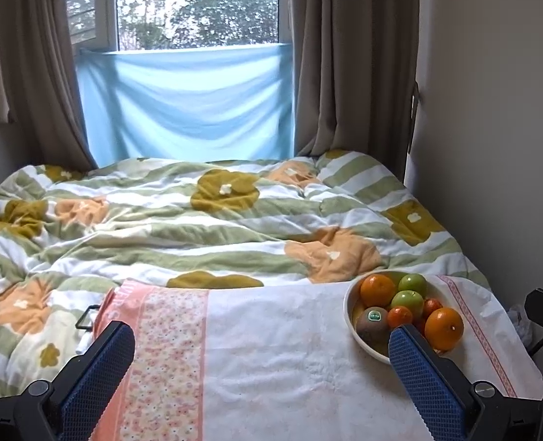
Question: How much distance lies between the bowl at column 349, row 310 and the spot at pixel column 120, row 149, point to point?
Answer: 1.531 meters

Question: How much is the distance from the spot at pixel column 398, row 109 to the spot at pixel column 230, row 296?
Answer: 1.328 meters

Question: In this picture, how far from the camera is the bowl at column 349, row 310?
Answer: 0.435 meters

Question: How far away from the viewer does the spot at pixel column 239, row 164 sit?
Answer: 1.377 meters

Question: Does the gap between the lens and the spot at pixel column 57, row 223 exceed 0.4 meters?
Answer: yes

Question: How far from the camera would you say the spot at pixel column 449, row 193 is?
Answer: 1.168 meters

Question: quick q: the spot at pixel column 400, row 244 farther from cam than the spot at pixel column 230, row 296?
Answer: yes

